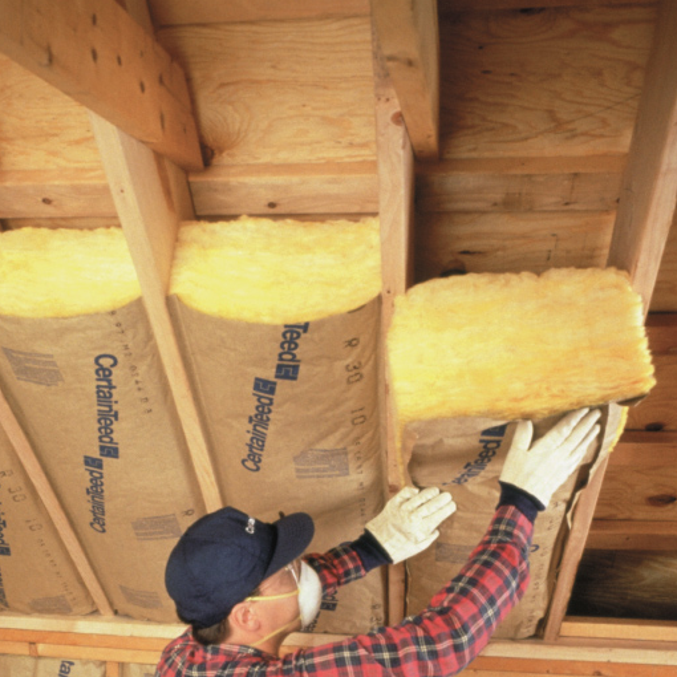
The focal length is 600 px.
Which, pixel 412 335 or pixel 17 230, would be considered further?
pixel 17 230

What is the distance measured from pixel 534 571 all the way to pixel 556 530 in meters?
0.23

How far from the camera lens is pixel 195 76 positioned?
136 cm

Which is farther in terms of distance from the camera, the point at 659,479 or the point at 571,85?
the point at 659,479

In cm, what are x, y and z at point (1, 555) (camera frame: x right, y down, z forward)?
(-125, 81, 226)

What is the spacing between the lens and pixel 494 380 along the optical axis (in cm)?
112

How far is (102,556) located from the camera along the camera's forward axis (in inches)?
86.3

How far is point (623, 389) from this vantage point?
1.06 m

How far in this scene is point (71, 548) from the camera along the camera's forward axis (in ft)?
7.13

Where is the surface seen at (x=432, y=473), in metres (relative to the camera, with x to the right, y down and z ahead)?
(0.22, 0.31, 1.34)

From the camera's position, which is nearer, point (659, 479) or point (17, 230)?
point (17, 230)

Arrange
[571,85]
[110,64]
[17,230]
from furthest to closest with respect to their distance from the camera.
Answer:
[17,230]
[571,85]
[110,64]

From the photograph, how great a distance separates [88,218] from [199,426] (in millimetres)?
616

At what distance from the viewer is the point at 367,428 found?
1.66 m

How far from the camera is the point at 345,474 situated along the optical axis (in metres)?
1.75

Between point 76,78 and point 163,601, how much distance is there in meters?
1.96

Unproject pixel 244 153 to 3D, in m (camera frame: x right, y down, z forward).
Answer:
(-0.21, -0.43, 1.42)

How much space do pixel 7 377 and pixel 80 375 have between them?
236 mm

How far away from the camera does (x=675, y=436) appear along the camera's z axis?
5.74 ft

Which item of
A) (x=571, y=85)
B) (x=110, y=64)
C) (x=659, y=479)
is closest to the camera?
(x=110, y=64)

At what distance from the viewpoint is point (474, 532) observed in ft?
6.05

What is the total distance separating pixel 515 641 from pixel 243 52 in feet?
7.08

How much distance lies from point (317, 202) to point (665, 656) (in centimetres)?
203
